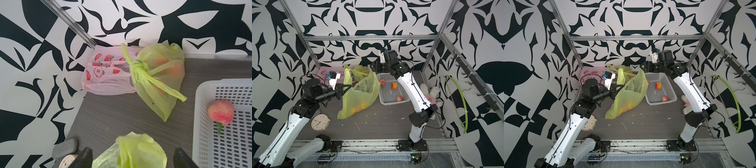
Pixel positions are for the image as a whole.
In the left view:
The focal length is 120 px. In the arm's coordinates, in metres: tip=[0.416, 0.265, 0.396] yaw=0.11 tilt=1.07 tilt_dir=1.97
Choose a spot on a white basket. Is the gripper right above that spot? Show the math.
White basket: pixel (197, 124)
Going straight down, the gripper lands at: (193, 159)
Offset right in the picture ≈ 0.036 m
Offset up in the picture ≈ 0.071 m
Picture right, in the arm's axes = (cos(yaw), sin(yaw)) = (cos(0.11), sin(0.11)) = (0.994, 0.110)
Picture up, in the arm's axes = (-sin(yaw), cos(yaw)) = (-0.110, 0.994)
Move = offset right × picture right + offset up × picture up = 0.036 × (0.994, 0.110) + 0.071 × (-0.110, 0.994) = (0.028, 0.075) m
Goal = tip + move = (0.416, 0.265) + (0.028, 0.075) = (0.444, 0.340) m
Length of the move = √(0.028² + 0.075²) = 0.080 m
Lined up (within 0.02 m)? 0.080 ≥ 0.02, so no
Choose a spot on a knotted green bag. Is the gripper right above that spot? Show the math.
Knotted green bag: pixel (156, 78)
Going straight down, the gripper lands at: (193, 159)
Offset right in the picture ≈ -0.049 m
Offset up in the picture ≈ 0.206 m
Picture right, in the arm's axes = (cos(yaw), sin(yaw)) = (cos(0.11), sin(0.11)) = (0.994, 0.110)
Picture up, in the arm's axes = (-sin(yaw), cos(yaw)) = (-0.110, 0.994)
Move = offset right × picture right + offset up × picture up = -0.049 × (0.994, 0.110) + 0.206 × (-0.110, 0.994) = (-0.071, 0.199) m
Goal = tip + move = (0.416, 0.265) + (-0.071, 0.199) = (0.345, 0.464) m
Length of the move = √((-0.071)² + 0.199²) = 0.211 m
Lined up (within 0.02 m)? 0.211 ≥ 0.02, so no
